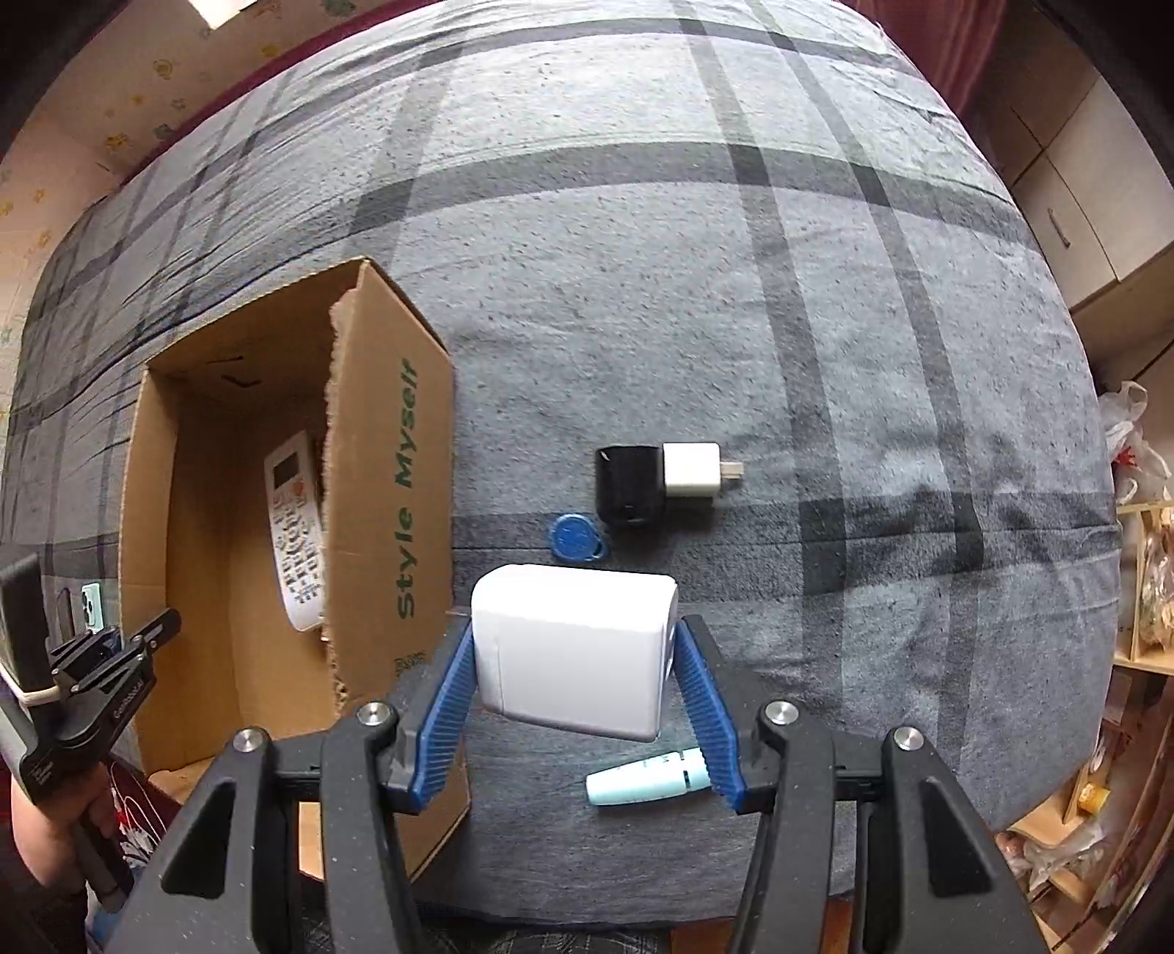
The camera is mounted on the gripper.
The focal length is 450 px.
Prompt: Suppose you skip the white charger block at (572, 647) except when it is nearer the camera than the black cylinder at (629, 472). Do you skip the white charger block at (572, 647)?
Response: no

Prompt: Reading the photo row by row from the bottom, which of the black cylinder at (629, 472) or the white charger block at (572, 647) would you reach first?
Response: the white charger block

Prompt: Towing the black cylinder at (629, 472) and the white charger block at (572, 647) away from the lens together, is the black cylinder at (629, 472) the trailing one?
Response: no

